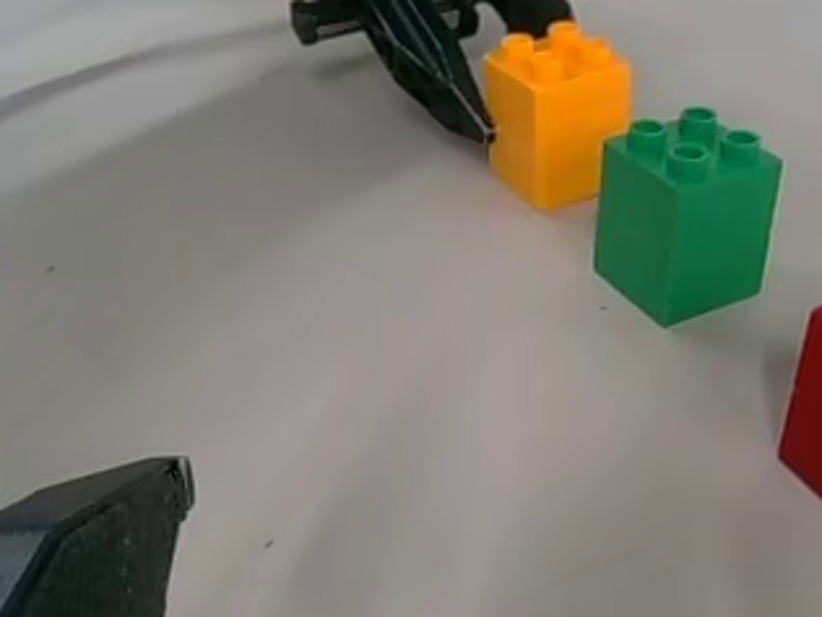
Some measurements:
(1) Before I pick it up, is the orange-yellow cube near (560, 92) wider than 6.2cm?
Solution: No.
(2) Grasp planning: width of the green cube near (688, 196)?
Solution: Around 4cm.
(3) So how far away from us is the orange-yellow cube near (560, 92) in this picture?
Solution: Around 28cm.
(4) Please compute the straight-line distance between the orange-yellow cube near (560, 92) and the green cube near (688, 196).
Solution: Around 6cm.
